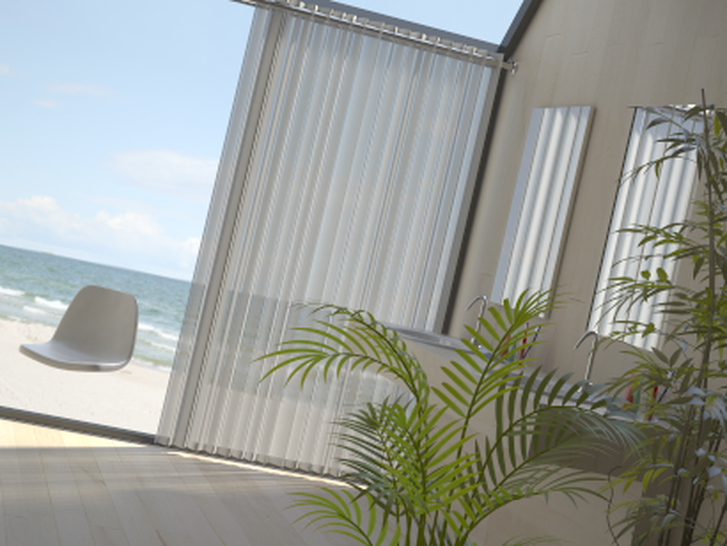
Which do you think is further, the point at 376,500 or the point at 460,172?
the point at 460,172

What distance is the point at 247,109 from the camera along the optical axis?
7.01 meters

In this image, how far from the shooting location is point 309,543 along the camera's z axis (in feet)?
19.1

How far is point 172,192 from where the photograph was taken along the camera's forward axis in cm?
1721

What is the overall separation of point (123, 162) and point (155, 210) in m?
0.63

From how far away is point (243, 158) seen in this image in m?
7.04

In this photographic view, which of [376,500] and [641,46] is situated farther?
[641,46]

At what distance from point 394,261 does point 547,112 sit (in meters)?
1.06

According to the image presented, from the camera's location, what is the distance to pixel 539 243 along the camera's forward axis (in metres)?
6.47

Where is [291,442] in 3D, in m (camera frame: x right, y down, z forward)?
(-0.33, 0.77, 7.21)

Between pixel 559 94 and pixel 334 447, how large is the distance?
1.94 metres

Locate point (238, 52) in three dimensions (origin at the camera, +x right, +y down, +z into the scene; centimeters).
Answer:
(-138, -244, 1720)

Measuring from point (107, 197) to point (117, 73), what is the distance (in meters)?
1.36

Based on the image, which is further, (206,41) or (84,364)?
(206,41)

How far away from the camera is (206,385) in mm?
7077

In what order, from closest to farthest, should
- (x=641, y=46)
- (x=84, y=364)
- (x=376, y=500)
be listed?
(x=376, y=500), (x=641, y=46), (x=84, y=364)

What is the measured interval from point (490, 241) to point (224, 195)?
4.01 feet

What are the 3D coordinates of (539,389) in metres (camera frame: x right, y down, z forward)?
(0.40, 0.26, 3.63)

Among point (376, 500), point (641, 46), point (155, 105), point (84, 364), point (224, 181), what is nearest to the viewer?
point (376, 500)

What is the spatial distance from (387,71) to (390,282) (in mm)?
973

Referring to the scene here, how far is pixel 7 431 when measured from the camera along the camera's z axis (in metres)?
6.67

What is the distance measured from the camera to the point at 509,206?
22.9 ft

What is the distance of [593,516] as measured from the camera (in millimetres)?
5210
